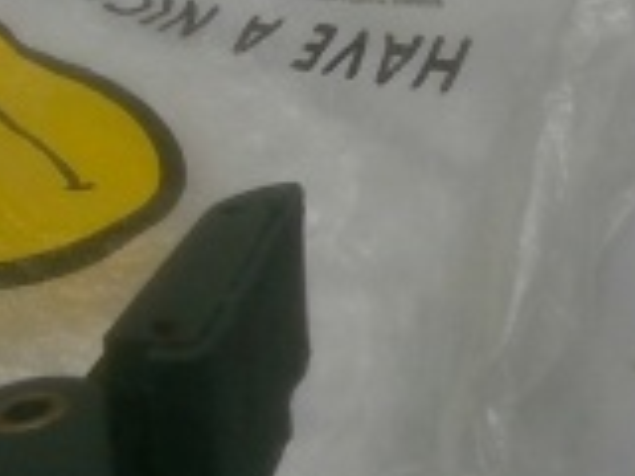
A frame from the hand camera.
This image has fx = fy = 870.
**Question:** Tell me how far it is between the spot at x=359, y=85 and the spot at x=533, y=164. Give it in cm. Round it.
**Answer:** 6cm.

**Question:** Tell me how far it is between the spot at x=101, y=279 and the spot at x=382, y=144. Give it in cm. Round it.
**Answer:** 8cm.

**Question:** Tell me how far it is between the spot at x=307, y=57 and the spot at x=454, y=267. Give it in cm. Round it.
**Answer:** 9cm.

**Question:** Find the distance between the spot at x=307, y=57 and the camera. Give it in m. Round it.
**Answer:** 0.25m.

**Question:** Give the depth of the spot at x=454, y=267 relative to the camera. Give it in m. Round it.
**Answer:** 0.20m.

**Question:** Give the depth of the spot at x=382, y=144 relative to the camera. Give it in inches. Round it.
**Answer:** 9in.

